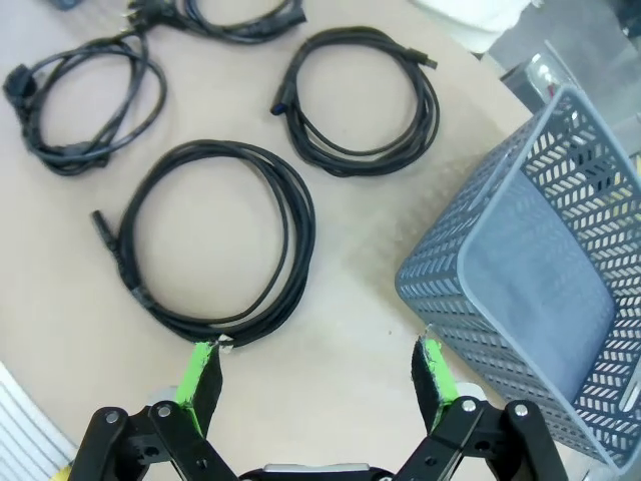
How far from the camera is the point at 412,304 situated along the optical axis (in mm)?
296

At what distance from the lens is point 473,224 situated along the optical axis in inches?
7.88

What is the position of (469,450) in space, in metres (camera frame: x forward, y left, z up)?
(0.087, -0.043, -0.059)

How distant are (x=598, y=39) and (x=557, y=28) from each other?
19.76 inches

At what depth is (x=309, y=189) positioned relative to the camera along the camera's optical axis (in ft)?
1.02

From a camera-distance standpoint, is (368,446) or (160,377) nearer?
(160,377)

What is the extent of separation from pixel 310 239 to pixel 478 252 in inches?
6.50

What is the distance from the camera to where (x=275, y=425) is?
0.920 ft

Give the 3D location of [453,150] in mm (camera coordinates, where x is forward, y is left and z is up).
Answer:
(344, -136, 99)

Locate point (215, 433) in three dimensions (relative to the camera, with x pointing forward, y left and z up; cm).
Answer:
(27.1, 8.9, -15.7)

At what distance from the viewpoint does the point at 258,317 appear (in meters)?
0.28

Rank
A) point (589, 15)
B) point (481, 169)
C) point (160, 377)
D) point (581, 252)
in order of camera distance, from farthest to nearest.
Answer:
1. point (589, 15)
2. point (581, 252)
3. point (481, 169)
4. point (160, 377)

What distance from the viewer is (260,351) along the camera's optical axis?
28.7 cm

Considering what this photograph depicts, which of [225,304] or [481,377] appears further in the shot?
[481,377]

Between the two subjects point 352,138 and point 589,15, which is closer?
point 352,138

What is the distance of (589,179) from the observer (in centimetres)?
28.7

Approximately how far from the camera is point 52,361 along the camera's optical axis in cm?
25.1

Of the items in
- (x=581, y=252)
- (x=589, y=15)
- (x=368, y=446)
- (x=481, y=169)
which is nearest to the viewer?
(x=368, y=446)

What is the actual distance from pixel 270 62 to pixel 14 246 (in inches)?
12.15

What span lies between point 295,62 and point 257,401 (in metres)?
0.31

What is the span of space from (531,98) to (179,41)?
1.22m

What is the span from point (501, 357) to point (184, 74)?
1.193 ft

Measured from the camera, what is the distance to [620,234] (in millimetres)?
296
